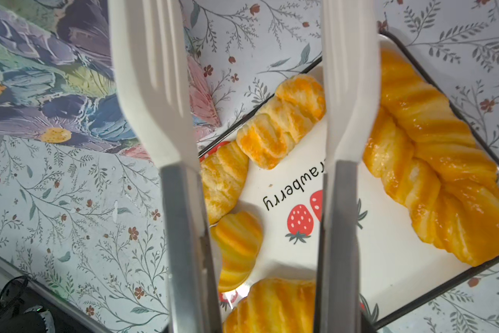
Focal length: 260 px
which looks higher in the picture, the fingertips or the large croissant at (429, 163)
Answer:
the large croissant at (429, 163)
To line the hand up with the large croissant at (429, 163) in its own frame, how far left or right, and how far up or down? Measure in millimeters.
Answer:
right 160 mm; down 30 mm
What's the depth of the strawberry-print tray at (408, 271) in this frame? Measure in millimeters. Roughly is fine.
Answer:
271 mm
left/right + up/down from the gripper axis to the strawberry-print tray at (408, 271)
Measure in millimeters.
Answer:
right 149 mm; down 135 mm
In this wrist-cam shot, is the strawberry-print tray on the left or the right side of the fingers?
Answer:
right
